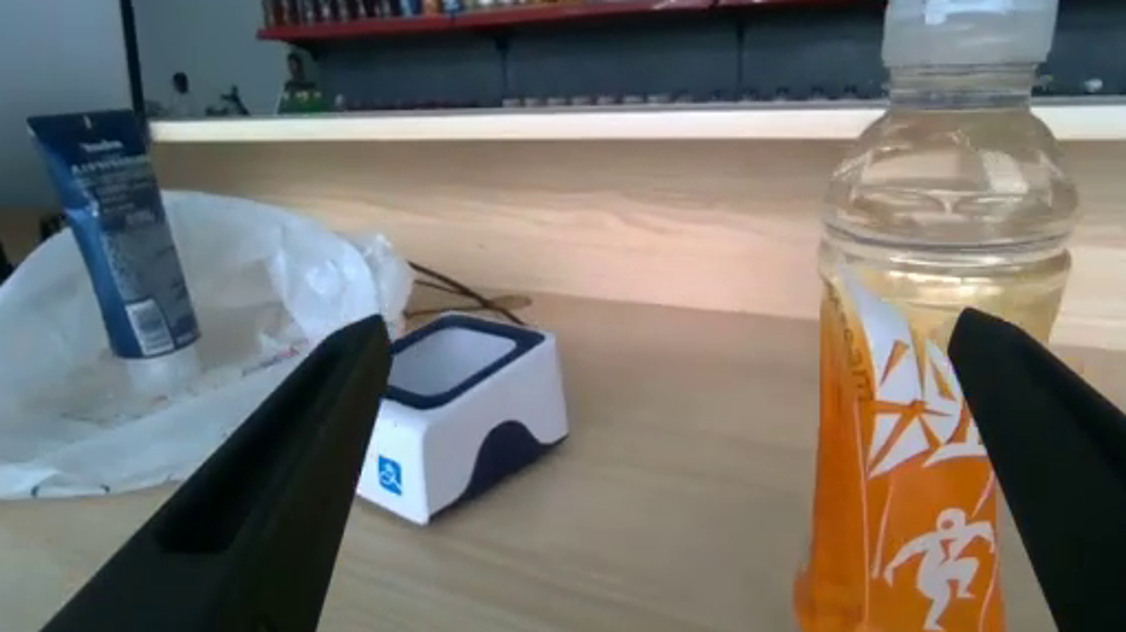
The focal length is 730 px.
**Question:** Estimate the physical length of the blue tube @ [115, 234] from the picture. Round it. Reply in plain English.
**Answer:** The estimated length of the blue tube @ [115, 234] is 0.17 metres.

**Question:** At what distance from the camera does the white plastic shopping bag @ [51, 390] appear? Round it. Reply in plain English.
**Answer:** In camera coordinates, the white plastic shopping bag @ [51, 390] has a depth of 0.52 metres.

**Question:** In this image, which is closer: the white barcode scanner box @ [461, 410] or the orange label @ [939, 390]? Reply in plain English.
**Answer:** Comparing the white barcode scanner box @ [461, 410] with the orange label @ [939, 390], the nearer to the camera is the orange label.

